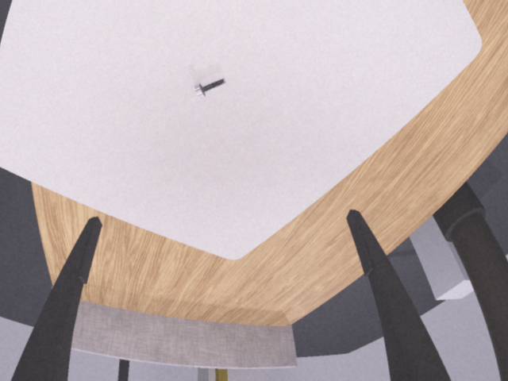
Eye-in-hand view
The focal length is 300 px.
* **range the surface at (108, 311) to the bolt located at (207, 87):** 51.1 cm
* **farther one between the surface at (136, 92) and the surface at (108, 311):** the surface at (108, 311)
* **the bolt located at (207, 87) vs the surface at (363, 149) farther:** the surface at (363, 149)
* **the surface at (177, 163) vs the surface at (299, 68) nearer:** the surface at (299, 68)
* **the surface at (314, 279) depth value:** 50.0 cm
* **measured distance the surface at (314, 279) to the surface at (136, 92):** 41.9 cm
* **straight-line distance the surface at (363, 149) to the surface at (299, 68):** 11.9 cm
